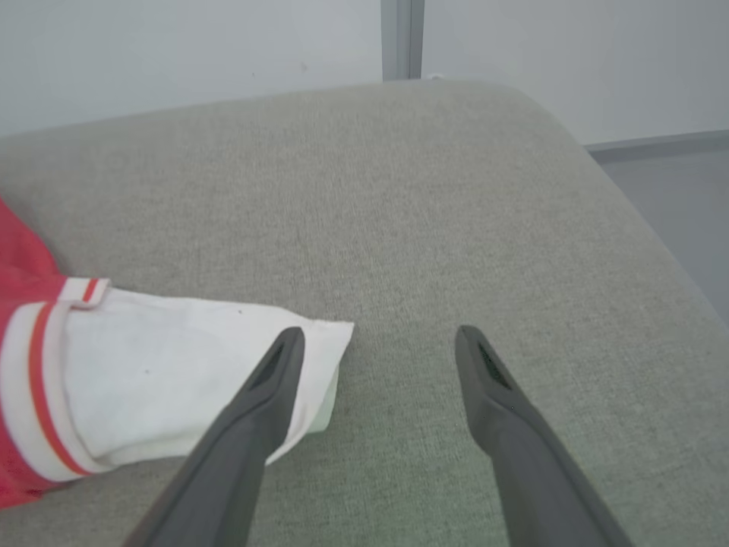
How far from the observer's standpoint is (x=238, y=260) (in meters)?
0.205

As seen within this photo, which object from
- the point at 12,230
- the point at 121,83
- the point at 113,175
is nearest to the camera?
the point at 12,230

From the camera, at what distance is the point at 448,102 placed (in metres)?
0.313

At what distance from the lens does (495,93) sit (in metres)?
0.325

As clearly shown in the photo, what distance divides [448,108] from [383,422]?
255 millimetres

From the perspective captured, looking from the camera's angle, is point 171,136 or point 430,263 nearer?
point 430,263

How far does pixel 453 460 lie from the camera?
148mm

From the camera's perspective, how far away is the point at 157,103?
0.448 meters

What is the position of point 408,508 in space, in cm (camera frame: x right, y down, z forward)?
(1.7, 8.8, 14.0)

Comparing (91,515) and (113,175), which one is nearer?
(91,515)

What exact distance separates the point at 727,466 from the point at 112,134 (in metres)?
0.421

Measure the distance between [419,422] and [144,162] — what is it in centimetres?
25.1

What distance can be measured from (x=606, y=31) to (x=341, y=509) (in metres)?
0.709

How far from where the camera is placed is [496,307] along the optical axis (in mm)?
187

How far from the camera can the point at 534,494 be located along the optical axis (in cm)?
6.1

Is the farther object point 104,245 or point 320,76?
point 320,76

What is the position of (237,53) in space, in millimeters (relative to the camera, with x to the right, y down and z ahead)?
(-147, -255, 430)

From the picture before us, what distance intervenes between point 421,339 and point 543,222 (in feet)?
0.365

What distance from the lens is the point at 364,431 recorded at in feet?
0.510

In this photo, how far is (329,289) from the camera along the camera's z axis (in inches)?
7.62

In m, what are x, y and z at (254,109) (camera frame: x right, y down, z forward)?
(-0.090, -0.134, 0.306)

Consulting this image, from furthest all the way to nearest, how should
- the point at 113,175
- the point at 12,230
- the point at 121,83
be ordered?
the point at 121,83 → the point at 113,175 → the point at 12,230

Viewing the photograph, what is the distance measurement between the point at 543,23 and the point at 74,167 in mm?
594
